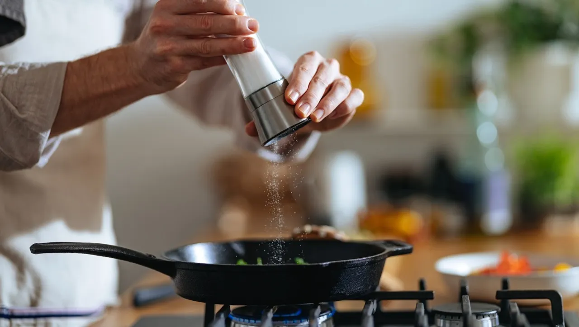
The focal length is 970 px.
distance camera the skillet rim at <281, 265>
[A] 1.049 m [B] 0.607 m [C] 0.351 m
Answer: A
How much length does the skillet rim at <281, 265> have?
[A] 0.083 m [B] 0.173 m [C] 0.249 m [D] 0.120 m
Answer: C
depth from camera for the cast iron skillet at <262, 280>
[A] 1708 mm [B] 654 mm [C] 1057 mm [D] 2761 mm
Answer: C
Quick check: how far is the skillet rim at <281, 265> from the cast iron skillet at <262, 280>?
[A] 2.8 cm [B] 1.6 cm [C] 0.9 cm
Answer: A
